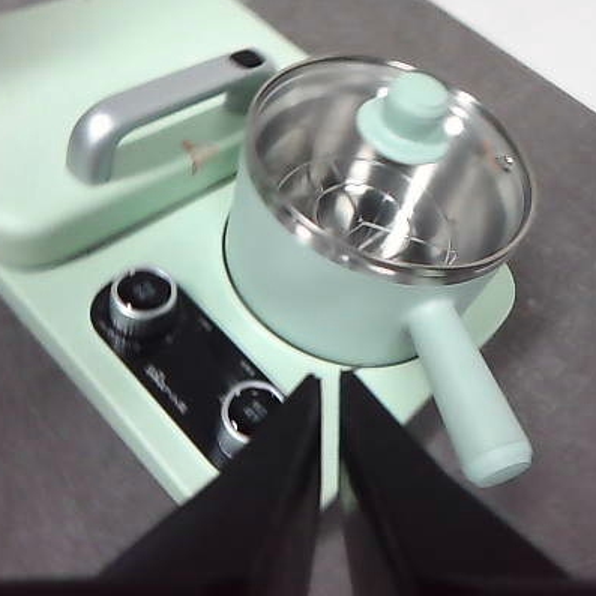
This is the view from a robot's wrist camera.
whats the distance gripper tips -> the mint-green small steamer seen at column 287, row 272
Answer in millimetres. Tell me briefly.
About 211 mm straight-line.
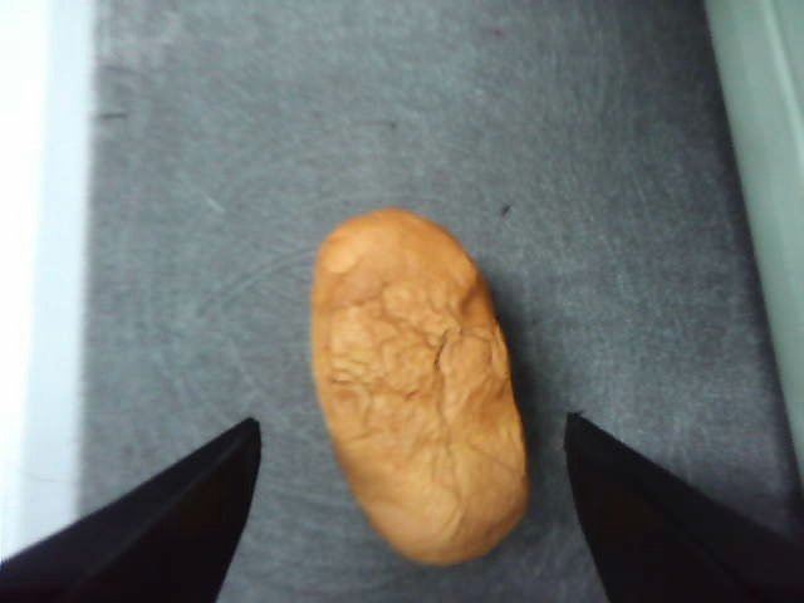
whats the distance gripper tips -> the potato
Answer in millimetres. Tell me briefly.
About 16 mm straight-line.
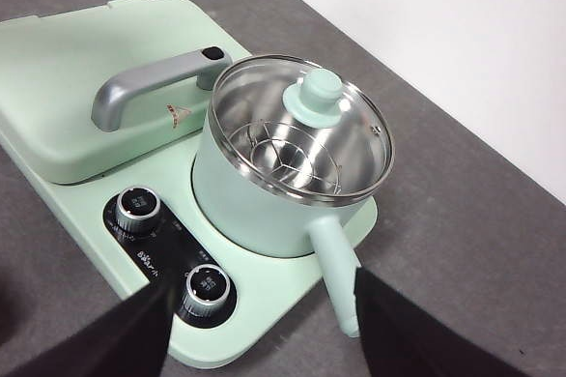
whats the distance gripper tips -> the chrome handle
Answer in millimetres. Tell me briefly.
About 274 mm straight-line.
